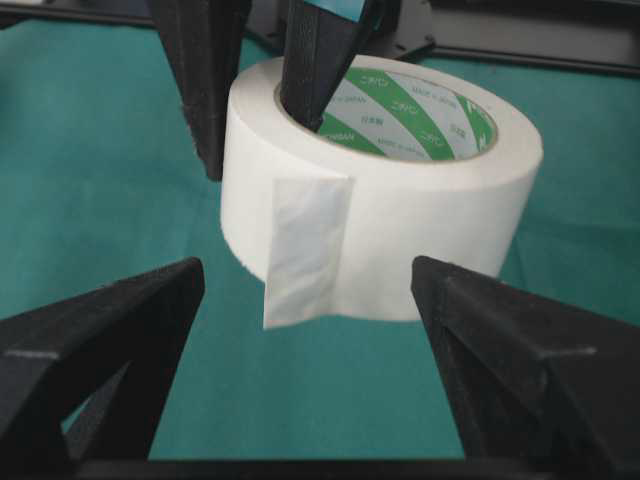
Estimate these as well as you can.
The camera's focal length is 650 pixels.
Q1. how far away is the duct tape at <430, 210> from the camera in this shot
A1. 161 millimetres

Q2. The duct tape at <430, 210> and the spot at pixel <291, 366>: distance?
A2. 257 millimetres

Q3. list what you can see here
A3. White tape roll, black gripper fingers, green surface, dark rail

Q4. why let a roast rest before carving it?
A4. Resting helps the meat hold on to its juices when it's cut.

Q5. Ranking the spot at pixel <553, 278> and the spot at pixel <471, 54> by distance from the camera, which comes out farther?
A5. the spot at pixel <471, 54>

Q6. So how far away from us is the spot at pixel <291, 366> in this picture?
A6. 401 millimetres

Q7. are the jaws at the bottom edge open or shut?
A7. Open.

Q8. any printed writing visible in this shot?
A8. Yes, there is.

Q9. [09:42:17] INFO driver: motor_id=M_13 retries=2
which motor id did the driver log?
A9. The logged motor id is M_13.

